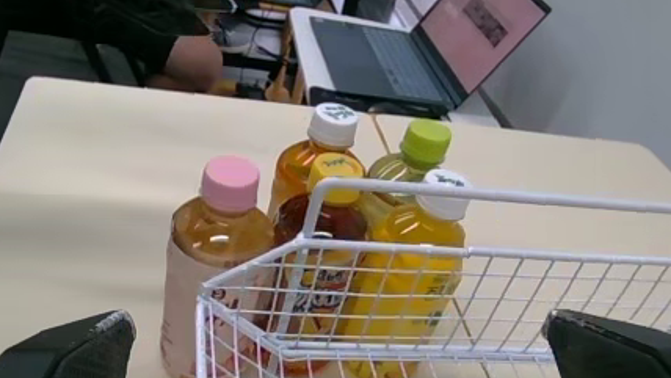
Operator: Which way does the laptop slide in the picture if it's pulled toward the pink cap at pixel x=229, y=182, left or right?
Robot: Left
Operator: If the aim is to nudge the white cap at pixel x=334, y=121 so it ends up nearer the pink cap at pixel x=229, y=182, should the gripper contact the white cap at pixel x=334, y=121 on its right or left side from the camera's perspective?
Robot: Right
